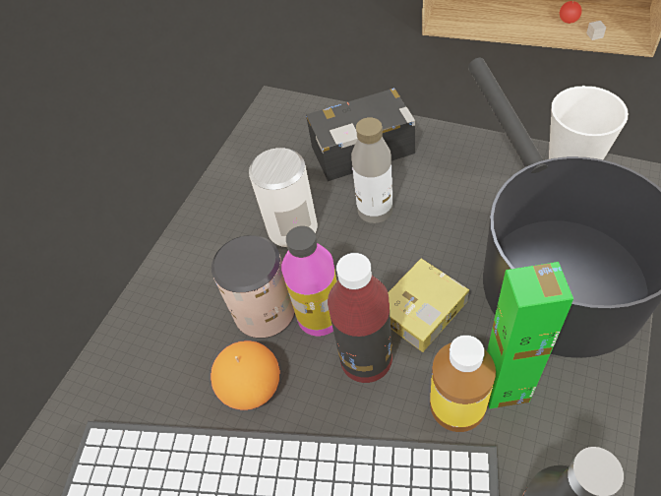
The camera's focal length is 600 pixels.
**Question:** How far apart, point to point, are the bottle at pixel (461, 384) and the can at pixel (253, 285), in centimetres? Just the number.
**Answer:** 23.2

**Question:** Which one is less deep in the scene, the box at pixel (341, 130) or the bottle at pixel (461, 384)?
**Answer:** bottle

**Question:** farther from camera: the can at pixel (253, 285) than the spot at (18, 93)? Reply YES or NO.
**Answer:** NO.

